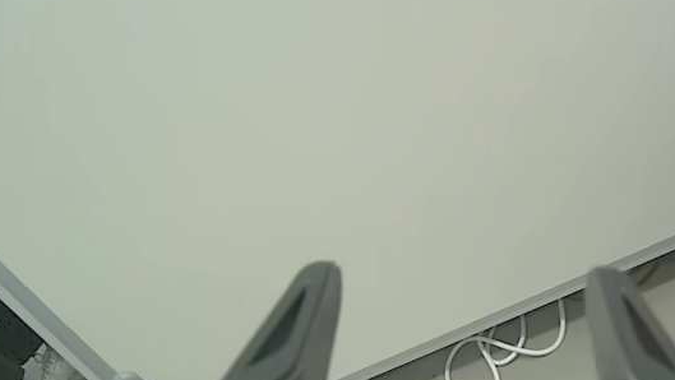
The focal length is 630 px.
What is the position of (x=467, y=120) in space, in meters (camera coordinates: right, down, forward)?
(0.146, -0.079, 0.705)

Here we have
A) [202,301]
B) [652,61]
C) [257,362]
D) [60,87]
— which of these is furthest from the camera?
[202,301]

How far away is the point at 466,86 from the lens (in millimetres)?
688

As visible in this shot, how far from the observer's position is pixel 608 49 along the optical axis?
2.097ft

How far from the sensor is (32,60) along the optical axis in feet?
2.552

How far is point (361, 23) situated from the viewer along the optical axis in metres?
0.683

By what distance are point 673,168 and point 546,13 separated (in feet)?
0.784

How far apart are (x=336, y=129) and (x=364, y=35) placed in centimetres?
11.3

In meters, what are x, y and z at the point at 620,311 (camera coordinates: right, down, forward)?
(0.041, 0.018, 0.085)

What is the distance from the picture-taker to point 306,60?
2.338 feet

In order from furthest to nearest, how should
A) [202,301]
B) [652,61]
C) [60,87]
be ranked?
1. [202,301]
2. [60,87]
3. [652,61]

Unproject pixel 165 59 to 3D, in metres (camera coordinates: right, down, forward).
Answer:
(-0.183, -0.140, 0.745)

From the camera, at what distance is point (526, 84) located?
2.207 feet

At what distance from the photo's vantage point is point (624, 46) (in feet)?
2.081

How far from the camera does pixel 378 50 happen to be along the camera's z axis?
0.691 meters

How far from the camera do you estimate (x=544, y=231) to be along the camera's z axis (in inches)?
29.42

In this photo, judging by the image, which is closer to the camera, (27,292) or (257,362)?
(257,362)

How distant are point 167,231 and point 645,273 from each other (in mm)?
640

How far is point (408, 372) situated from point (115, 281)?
1.438 ft

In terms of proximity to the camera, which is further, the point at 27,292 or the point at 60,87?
the point at 27,292

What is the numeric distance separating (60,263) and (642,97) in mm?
768

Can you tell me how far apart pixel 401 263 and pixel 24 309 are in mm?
537

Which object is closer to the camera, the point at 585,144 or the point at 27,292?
the point at 585,144
